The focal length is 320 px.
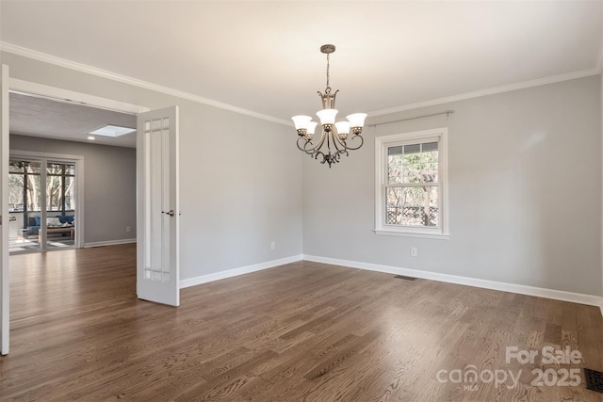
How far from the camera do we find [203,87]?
13.2 feet

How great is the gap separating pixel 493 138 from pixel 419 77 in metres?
1.32

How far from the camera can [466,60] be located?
3.24 metres

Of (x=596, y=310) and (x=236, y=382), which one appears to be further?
(x=596, y=310)

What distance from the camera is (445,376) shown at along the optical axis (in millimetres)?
2109

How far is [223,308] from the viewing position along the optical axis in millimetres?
3438

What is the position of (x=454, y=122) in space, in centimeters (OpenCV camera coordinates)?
(209, -107, 439)

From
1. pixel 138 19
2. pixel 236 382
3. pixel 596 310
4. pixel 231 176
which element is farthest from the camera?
pixel 231 176

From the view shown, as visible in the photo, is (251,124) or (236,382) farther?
(251,124)

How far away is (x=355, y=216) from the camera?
538 cm

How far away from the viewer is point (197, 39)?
2.79m

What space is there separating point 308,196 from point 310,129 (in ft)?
9.83

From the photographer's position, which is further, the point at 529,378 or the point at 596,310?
the point at 596,310

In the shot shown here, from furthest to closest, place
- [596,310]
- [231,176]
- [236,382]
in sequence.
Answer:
1. [231,176]
2. [596,310]
3. [236,382]

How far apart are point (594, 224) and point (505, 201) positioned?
852 millimetres

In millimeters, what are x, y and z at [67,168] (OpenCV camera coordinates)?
(-5762, -788, 7930)

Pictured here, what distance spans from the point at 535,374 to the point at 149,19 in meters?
3.77

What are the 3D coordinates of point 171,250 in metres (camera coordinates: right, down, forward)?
(-1.44, 0.55, 3.55)

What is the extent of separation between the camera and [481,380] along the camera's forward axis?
6.78 ft

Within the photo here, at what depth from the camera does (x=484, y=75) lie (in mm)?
3629

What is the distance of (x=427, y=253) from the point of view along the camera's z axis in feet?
15.2

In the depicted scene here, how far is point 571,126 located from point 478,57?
58.1 inches

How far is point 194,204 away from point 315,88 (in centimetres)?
221
